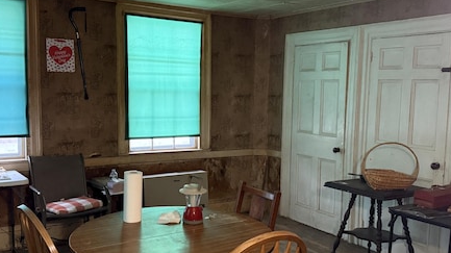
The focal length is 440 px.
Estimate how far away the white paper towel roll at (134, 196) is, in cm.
251.0
